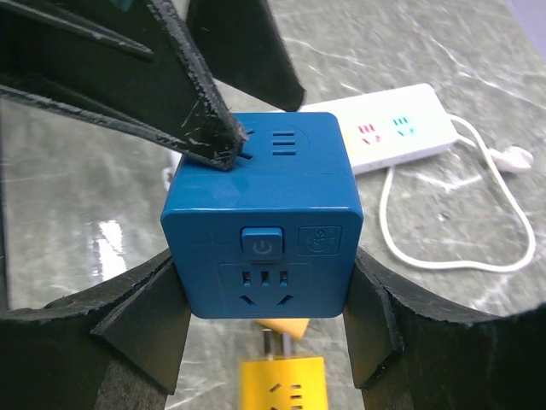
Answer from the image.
Distance, the yellow cube adapter @ column 285, row 382 to the blue cube plug @ column 262, row 235? Measure in meters. Tell me briefly.

Around 0.174 meters.

Could you tell me whether the blue cube plug would fit into a gap 0.02 meters wide?

nope

What's the z-distance of the yellow cube adapter @ column 285, row 382 from the camera? Measure in meters. Answer in a sentence.

It's roughly 0.229 meters from the lens.

